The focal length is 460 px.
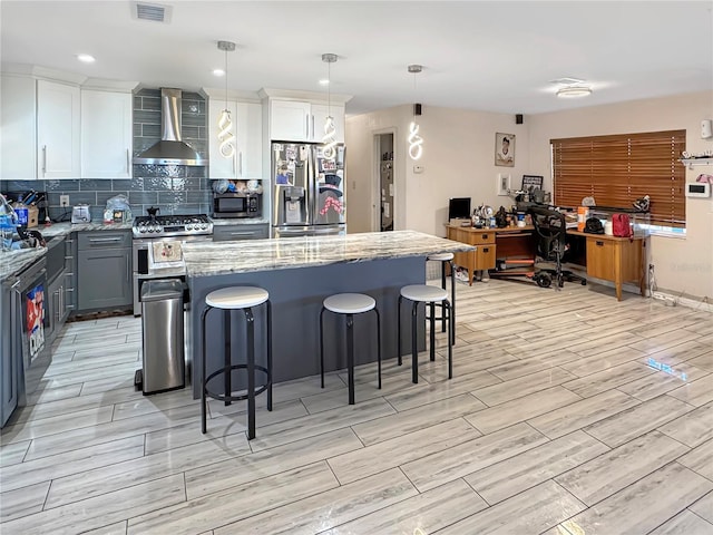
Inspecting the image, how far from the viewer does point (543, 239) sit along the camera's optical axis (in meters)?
6.45

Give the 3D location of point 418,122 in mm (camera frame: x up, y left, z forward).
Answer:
(1993, -848, 6371)

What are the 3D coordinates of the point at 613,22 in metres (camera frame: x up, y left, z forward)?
(1.58, -1.66, 3.00)

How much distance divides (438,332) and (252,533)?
9.18 feet

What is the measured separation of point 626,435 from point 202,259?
108 inches

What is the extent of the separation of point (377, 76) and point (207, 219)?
8.09 ft

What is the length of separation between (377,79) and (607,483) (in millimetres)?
3900

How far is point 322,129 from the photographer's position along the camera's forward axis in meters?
5.55

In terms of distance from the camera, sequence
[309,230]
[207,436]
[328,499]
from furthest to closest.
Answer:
[309,230] > [207,436] > [328,499]

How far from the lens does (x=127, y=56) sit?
3828 millimetres

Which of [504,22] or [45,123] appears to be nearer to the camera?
[504,22]

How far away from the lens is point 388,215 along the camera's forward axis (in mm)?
7473

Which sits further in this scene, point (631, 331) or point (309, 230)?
point (309, 230)

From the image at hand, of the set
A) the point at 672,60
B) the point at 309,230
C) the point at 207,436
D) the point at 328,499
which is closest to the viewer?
the point at 328,499

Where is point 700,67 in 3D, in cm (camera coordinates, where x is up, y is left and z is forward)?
(176, -302, 408)

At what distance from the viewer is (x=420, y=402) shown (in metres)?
3.05

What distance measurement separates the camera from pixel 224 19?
2.94m

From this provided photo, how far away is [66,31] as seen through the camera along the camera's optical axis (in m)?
3.24

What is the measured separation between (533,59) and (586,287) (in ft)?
11.8

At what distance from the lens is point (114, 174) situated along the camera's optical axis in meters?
4.98

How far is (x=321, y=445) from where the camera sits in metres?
2.56

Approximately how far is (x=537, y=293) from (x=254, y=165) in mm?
3905

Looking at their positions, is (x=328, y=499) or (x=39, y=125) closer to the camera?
(x=328, y=499)
